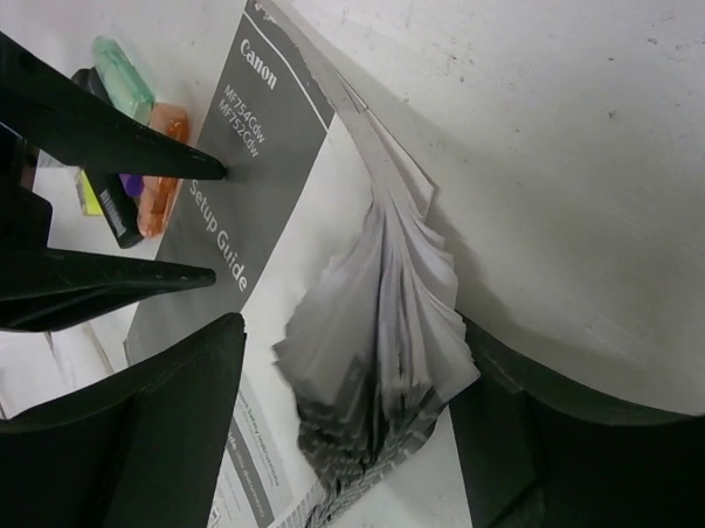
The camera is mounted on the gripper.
Distance (the surface at (159, 186), the surface at (458, 355)) (cm): 22
camera depth of the surface at (385, 180) (cm): 14
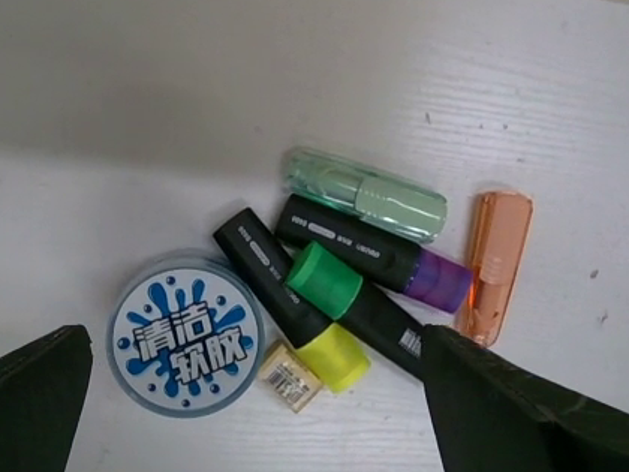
Distance (the surface at (5, 51), the surface at (208, 198)) (cm): 12
camera depth of the surface at (208, 44) (cm): 29
